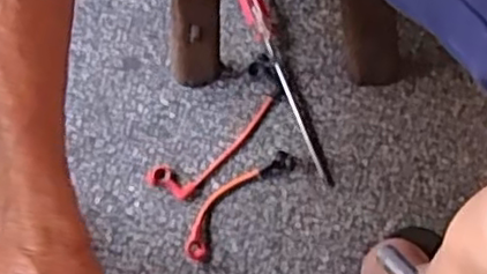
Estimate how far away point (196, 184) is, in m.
0.657
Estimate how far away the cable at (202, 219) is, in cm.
64.2
